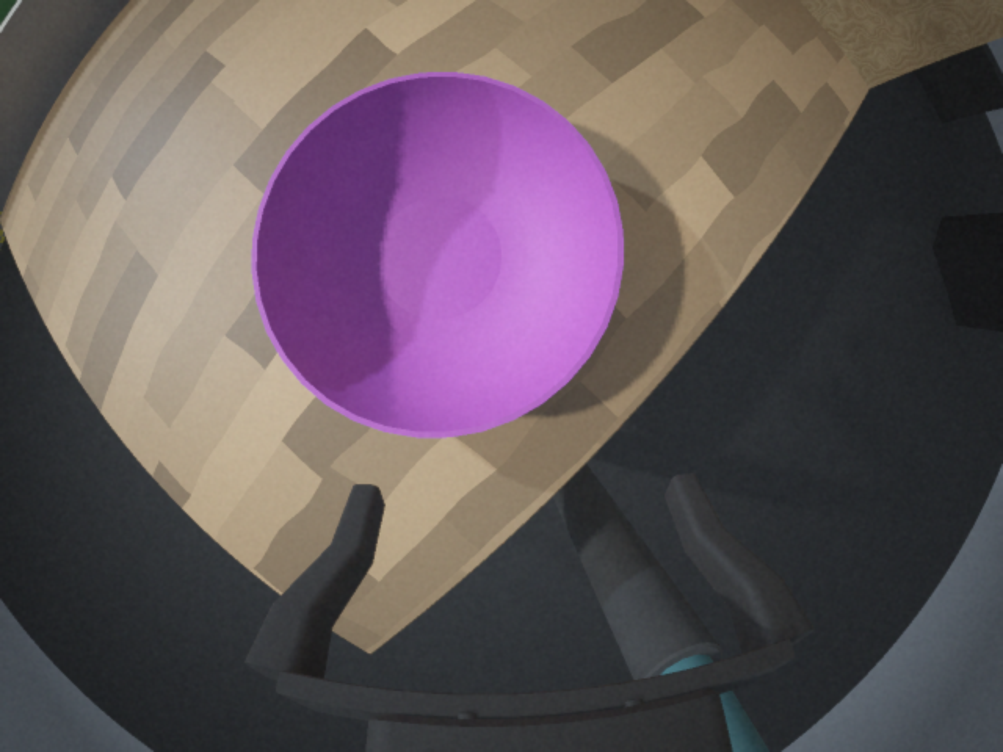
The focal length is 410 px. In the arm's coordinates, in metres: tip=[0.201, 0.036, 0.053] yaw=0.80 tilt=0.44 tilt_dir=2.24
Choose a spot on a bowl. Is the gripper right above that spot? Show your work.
Bowl: pixel (438, 254)
Where the gripper would land: (499, 404)
Offset right in the picture ≈ -0.035 m
Offset up in the picture ≈ 0.090 m
Picture right, in the arm's axes = (cos(yaw), sin(yaw)) = (cos(0.80), sin(0.80)) = (0.697, 0.717)
Picture up, in the arm's axes = (-sin(yaw), cos(yaw)) = (-0.717, 0.697)
Move = offset right × picture right + offset up × picture up = -0.035 × (0.697, 0.717) + 0.090 × (-0.717, 0.697) = (-0.089, 0.038) m
Goal = tip + move = (0.201, 0.036) + (-0.089, 0.038) = (0.112, 0.074) m
Length of the move = √((-0.089)² + 0.038²) = 0.097 m
Lined up (within 0.02 m)? 0.097 ≥ 0.02, so no
